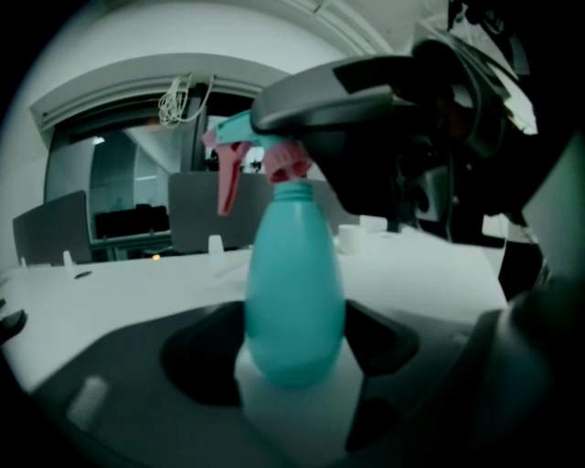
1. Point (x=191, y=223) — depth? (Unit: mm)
348 mm
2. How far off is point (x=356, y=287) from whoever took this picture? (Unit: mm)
219 mm
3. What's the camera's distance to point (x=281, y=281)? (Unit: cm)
6.3 cm
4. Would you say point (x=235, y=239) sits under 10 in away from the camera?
no
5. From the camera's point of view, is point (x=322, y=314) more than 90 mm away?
no
